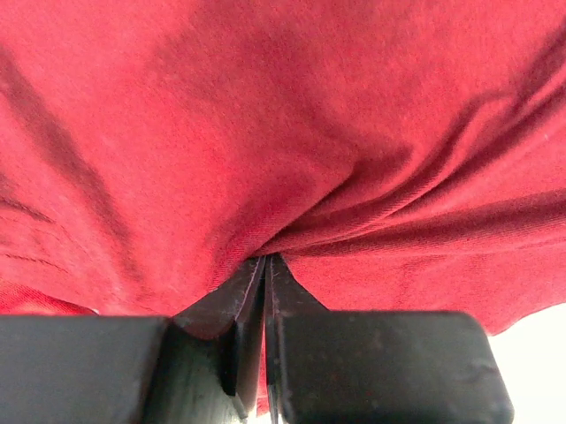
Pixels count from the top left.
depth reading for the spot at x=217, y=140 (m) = 0.115
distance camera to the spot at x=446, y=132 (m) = 0.112
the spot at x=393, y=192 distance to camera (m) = 0.125
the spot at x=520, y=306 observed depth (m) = 0.163
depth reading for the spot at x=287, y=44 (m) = 0.097
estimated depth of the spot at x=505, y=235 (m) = 0.135
